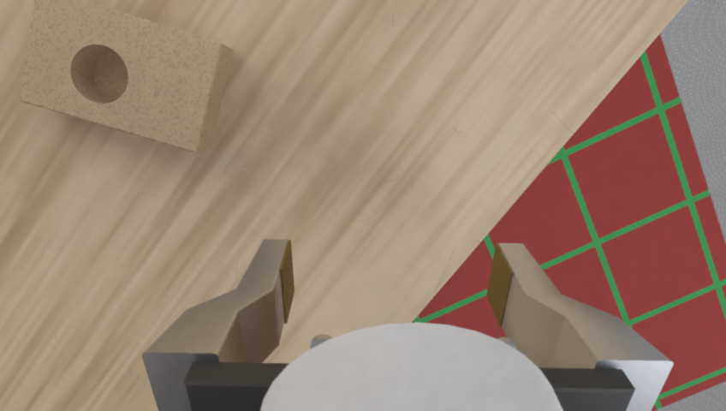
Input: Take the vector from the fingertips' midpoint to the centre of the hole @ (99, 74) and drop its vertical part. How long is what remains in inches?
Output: 4.6 inches.
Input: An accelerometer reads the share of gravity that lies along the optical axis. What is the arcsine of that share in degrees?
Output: 78 deg.
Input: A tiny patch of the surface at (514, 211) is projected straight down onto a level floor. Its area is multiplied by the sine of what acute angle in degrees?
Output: 89 deg.
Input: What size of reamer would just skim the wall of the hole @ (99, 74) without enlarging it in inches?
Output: 0.8 inches.
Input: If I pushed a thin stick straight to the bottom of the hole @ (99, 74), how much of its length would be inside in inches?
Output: 0.5 inches.
